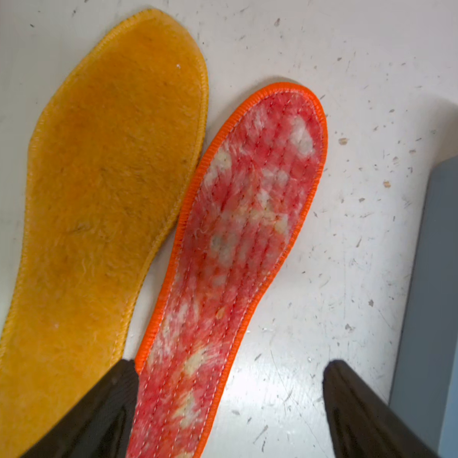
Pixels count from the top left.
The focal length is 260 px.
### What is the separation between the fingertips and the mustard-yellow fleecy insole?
96 mm

